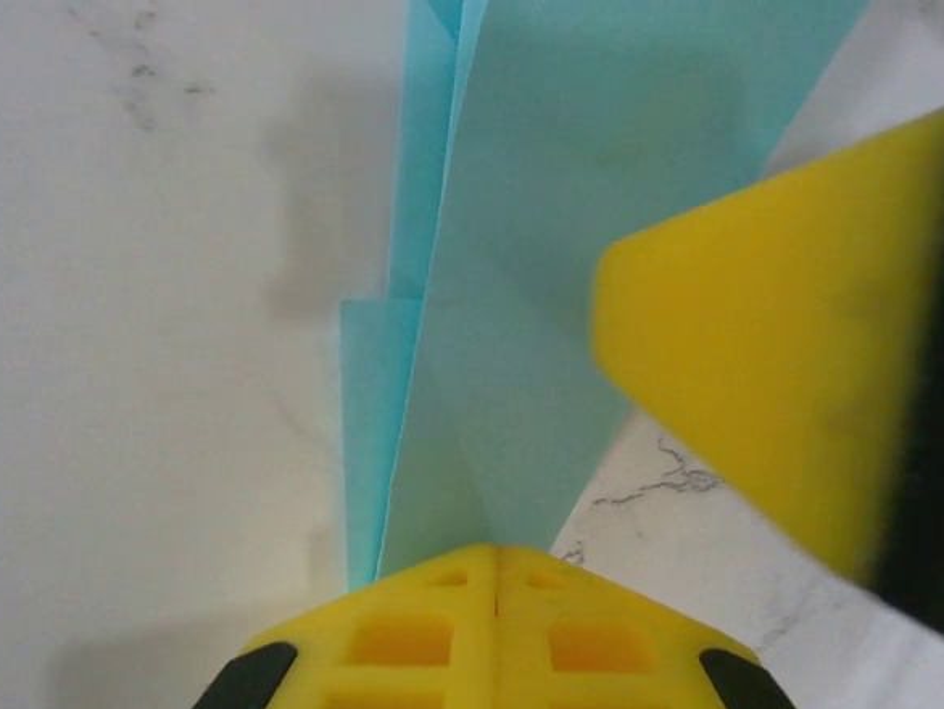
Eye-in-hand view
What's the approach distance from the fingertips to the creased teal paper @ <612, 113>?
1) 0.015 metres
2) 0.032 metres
2
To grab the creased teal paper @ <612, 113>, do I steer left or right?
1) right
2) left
1
